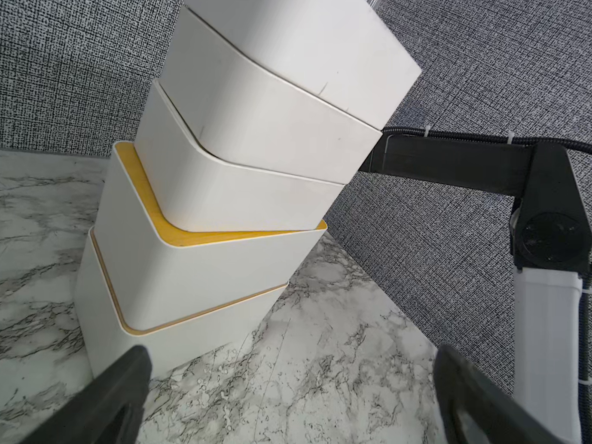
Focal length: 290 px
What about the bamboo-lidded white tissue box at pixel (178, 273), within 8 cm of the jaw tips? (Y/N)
N

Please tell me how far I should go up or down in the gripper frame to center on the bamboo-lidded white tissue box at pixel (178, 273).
down by 5.6 cm

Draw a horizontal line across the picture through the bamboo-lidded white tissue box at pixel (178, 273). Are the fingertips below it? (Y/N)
Y

